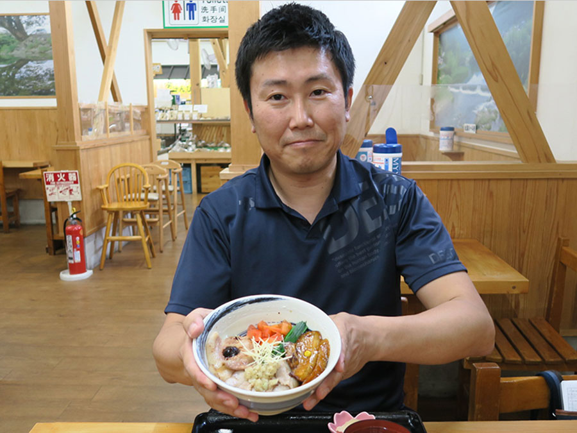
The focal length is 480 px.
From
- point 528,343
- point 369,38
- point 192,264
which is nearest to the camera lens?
point 192,264

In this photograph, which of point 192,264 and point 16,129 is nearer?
point 192,264

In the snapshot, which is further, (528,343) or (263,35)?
(528,343)

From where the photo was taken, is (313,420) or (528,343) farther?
(528,343)

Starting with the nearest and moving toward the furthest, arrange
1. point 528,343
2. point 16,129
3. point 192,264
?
point 192,264 < point 528,343 < point 16,129

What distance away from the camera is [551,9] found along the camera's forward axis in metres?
2.88

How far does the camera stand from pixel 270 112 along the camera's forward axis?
1.06m

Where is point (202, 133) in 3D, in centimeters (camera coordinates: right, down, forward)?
(-154, -149, 859)

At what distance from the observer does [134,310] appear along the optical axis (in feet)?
11.6

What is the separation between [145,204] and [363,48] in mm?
2747

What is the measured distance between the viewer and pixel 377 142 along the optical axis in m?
2.53

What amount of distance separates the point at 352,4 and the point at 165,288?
3.39m

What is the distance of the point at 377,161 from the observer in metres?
2.23

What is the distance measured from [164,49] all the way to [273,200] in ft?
52.5

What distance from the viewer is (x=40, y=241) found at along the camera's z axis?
5.48m

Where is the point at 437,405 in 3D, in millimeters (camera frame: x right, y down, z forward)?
(713, 902, 2297)

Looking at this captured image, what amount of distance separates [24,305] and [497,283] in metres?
3.34

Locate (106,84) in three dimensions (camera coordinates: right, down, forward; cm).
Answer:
(-213, -153, 560)

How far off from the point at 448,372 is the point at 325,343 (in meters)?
1.79

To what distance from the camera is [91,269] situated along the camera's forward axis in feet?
15.0

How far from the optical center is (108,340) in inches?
120

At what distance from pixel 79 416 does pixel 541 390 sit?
2027 mm

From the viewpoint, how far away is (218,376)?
736 millimetres
